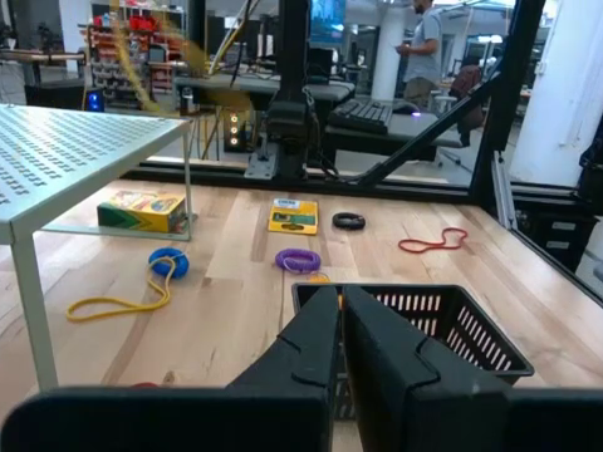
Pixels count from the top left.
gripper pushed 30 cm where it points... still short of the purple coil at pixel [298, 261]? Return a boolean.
true

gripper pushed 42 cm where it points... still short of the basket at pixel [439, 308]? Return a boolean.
false

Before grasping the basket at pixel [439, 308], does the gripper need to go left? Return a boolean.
false

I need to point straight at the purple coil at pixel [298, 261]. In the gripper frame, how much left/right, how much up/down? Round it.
left 2 cm and down 15 cm

